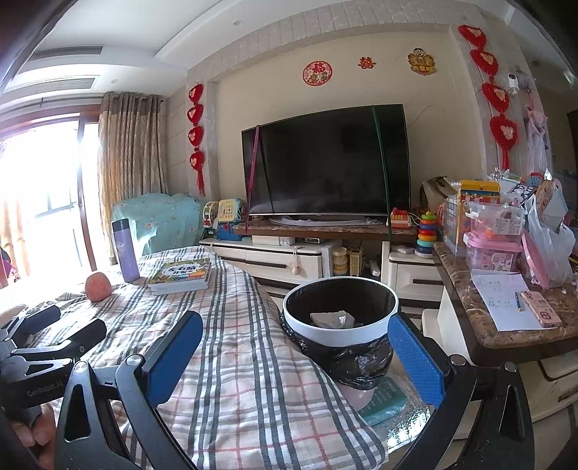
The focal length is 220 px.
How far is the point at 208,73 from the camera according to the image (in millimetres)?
1667

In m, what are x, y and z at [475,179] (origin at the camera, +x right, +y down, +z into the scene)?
(1.219, -0.460, 1.064)

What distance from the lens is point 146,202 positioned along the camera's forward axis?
1944 mm

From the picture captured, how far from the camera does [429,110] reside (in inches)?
42.92

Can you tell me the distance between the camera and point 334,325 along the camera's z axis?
36.6 cm

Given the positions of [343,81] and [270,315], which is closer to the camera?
[270,315]

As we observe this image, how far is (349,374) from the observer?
0.288 meters

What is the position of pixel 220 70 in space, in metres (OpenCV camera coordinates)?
(-0.735, -1.777, 1.600)

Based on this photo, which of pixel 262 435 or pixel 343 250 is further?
pixel 343 250

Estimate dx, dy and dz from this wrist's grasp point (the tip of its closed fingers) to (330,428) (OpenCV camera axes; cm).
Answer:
(3.6, 14.4, 3.8)

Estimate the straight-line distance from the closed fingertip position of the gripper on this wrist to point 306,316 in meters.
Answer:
0.329

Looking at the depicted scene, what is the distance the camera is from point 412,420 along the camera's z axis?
0.353 m

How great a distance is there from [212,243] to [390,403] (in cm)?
174.5

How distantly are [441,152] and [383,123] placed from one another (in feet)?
1.509

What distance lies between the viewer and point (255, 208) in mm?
1755

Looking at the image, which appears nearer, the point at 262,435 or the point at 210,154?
the point at 262,435

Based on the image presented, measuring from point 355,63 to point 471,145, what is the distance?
3.419 feet

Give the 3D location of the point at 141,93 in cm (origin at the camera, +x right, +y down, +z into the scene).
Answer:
(-193.6, -196.1, 179.6)

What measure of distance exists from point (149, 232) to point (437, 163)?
2307 millimetres

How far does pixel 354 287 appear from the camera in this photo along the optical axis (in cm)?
45.9

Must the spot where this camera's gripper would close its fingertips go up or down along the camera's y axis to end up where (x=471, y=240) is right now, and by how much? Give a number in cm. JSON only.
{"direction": "up", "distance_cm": 6.0}

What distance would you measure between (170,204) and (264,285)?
4.189 ft

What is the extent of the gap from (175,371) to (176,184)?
9.525 feet

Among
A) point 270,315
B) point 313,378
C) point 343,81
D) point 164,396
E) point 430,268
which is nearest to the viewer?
point 164,396

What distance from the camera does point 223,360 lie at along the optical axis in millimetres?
275

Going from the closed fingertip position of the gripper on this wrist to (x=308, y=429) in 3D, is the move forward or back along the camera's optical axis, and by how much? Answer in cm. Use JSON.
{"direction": "forward", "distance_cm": 3.8}

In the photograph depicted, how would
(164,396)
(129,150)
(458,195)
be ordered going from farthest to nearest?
(129,150), (458,195), (164,396)
